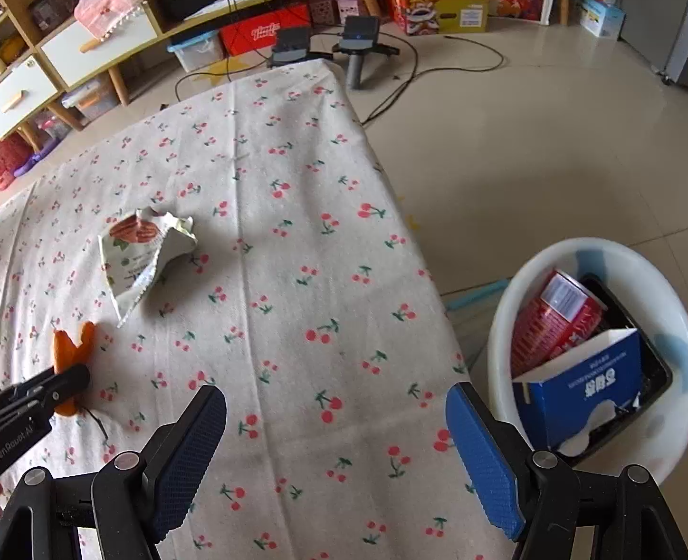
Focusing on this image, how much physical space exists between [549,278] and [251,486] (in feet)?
0.73

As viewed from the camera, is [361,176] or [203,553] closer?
[203,553]

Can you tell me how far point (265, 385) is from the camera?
0.595ft

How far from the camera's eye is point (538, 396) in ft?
0.56

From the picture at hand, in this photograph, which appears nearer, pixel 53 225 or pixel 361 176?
pixel 361 176

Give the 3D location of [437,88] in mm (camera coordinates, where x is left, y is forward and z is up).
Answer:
(-231, 743, 474)

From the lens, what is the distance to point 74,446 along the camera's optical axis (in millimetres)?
175

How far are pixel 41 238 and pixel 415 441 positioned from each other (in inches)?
15.67

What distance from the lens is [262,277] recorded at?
20.9 centimetres

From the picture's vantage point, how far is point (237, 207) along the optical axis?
0.23m

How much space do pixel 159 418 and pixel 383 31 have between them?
1.15 meters

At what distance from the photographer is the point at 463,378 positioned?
175 mm

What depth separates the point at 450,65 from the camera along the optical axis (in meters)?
0.78

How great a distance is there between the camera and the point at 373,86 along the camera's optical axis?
30.15 inches

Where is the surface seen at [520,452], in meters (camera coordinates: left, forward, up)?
(-0.045, 0.073, -0.043)

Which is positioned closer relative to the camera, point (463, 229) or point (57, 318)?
point (57, 318)

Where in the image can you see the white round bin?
(670, 451)

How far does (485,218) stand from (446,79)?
43.9 cm
